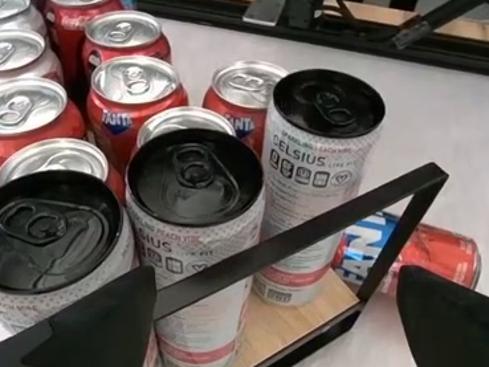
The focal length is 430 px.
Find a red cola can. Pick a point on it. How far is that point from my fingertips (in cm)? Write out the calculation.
Where the fingertips would meet: at (272, 283), depth: about 11.0 cm
Red cola can: at (137, 85), depth: about 26.0 cm
Ahead = object depth - fingertip depth = 26.0 - 11.0 = 15.0 cm
Right of the fingertips: about -6.8 cm
Down from the fingertips: about -9.3 cm
Total distance = sqrt(ahead^2 + right^2 + down^2) = sqrt(15.0^2 + (-6.8)^2 + (-9.3)^2) = 18.9 cm
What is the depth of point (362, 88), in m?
0.213
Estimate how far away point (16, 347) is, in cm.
6.4
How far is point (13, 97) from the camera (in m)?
0.250
